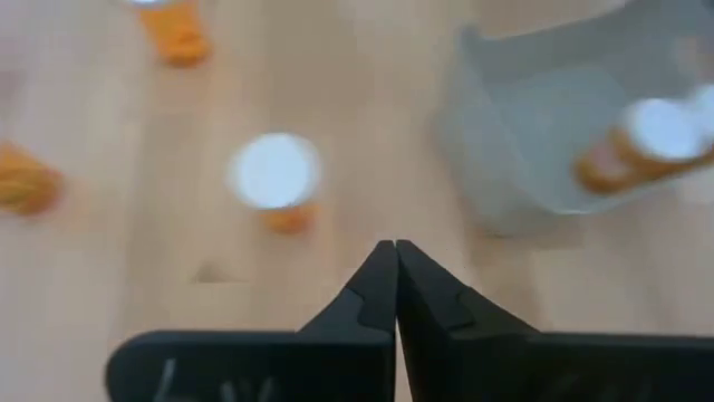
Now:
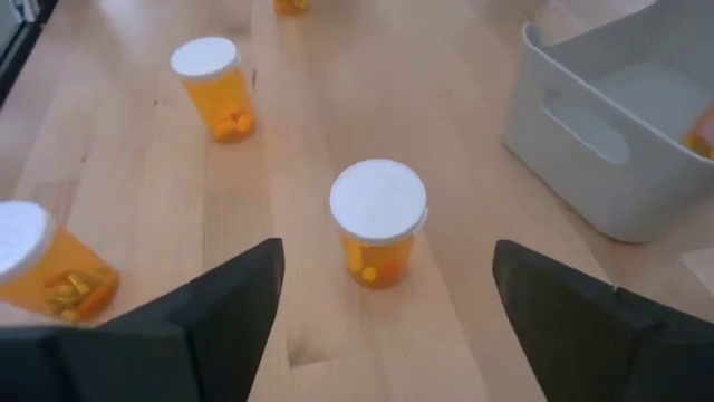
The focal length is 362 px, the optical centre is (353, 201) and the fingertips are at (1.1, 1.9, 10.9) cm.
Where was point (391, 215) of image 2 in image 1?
[279, 189]
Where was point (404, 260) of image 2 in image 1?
[305, 217]
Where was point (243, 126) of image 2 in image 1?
[190, 53]
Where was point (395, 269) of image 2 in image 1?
[294, 224]
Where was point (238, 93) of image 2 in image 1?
[186, 22]
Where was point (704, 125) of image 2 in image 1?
[599, 151]
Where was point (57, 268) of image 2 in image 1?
[12, 164]
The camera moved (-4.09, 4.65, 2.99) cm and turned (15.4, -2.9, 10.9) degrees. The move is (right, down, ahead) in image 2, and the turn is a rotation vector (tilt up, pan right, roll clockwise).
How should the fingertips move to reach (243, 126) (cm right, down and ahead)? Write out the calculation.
Same point in image 1: (190, 53)
Lens distortion: small
Without the rotation = (190, 53) rotated by (-15.4, 2.9, -10.9) degrees = (206, 187)
Shift in y = 187 − 126 = 61 px
Pixels from centre = 187 − 201 = -14 px
Depth = (focal length × move down − pixels from centre × move ahead) / shift = (362 × 4.65 − (-14) × 2.99) / 61 = (1683.3 − (-41.86)) / 61 = 1725.16 / 61 = 28.3 cm
Right of the camera = (x − centre x) × depth / focal length = (243 − 353) × 28.3 / 362 = -8.6 cm
Down from the camera = (y − centre y) × depth / focal length = (126 − 201) × 28.3 / 362 = -5.9 cm
Offset = (right, down, depth) − fingertips = (-8.6, -5.9, 28.3) − (1.1, 1.9, 10.9) = (-9.7, -7.8, 17.4) cm
Would closing now pinch that exact spot? no
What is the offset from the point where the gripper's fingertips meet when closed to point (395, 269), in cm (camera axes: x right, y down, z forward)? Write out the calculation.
Same point in image 1: (294, 224)
Lens distortion: small
Without the rotation = (294, 224) rotated by (-15.4, 2.9, -10.9) degrees = (325, 335)
Shift in x = 325 − 395 = -70 px
Pixels from centre = 325 − 353 = -28 px
Depth = (focal length × move right − pixels from centre × move ahead) / shift = (362 × (-4.09) − (-28) × 2.99) / (-70) = (-1480.58 − (-83.72)) / (-70) = -1396.86 / (-70) = 20.0 cm
Right of the camera = (x − centre x) × depth / focal length = (395 − 353) × 20.0 / 362 = 2.3 cm
Down from the camera = (y − centre y) × depth / focal length = (269 − 201) × 20.0 / 362 = 3.8 cm
Offset = (right, down, depth) − fingertips = (2.3, 3.8, 20.0) − (1.1, 1.9, 10.9) = (1.2, 1.9, 9.1) cm
Would closing now pinch that exact spot? no
